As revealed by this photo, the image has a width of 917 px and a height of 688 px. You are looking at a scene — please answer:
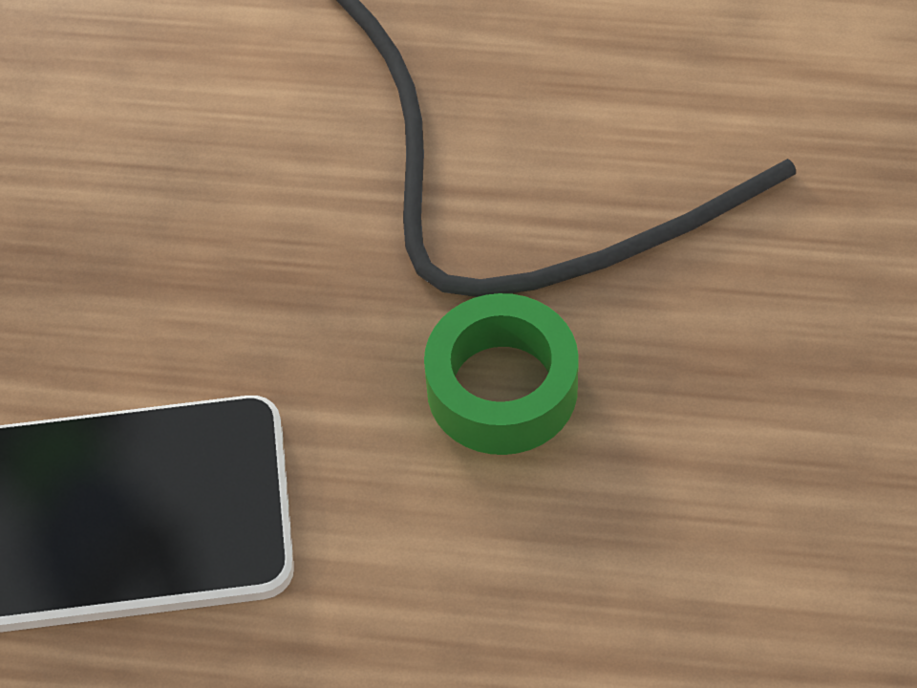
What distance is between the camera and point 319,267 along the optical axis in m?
0.697

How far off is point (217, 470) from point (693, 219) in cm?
18.1

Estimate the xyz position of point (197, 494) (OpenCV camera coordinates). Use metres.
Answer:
(-0.081, 0.047, 0.643)

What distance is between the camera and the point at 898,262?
0.689m

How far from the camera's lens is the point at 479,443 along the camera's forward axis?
0.652m

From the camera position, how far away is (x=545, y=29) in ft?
2.453

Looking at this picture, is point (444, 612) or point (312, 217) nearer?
point (444, 612)

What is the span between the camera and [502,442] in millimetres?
649

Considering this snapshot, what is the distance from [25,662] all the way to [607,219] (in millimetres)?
241

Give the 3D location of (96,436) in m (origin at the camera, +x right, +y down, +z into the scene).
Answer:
(-0.115, 0.029, 0.655)

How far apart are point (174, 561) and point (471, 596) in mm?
91

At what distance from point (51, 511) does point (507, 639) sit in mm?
147

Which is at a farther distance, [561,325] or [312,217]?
[312,217]

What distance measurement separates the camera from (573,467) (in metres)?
0.652

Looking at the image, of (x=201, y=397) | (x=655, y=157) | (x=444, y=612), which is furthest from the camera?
(x=655, y=157)

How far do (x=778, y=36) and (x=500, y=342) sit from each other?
16.4 cm

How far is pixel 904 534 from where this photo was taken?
2.086ft

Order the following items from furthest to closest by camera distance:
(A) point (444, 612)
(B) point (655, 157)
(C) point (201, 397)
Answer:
(B) point (655, 157)
(C) point (201, 397)
(A) point (444, 612)

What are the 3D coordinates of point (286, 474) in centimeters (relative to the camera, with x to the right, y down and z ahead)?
(-5.4, 4.1, 65.3)

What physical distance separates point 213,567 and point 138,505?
0.033 meters

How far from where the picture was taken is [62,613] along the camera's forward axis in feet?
2.048

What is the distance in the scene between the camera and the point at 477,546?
2.097ft

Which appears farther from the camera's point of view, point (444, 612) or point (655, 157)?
point (655, 157)
